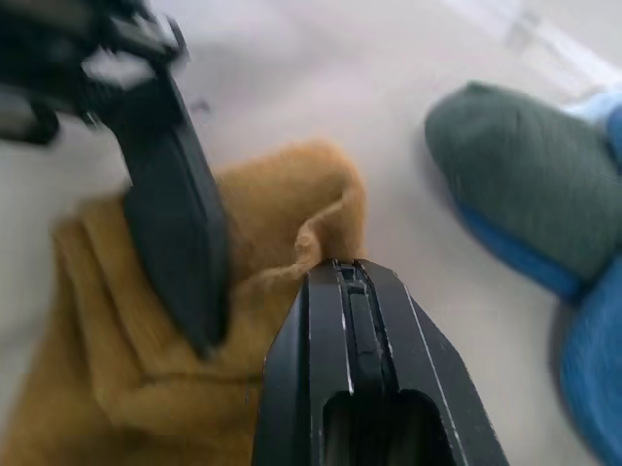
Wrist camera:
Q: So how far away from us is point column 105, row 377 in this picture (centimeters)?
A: 9.2 centimeters
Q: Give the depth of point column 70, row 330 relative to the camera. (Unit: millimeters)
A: 102 millimeters
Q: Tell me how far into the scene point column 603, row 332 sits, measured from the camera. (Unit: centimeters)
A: 11.9 centimeters
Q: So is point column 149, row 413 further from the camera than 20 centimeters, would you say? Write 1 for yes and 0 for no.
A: 0
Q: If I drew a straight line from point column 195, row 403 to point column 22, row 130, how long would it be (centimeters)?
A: 9.6 centimeters
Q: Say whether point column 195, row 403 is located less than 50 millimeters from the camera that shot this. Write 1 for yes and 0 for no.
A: 0
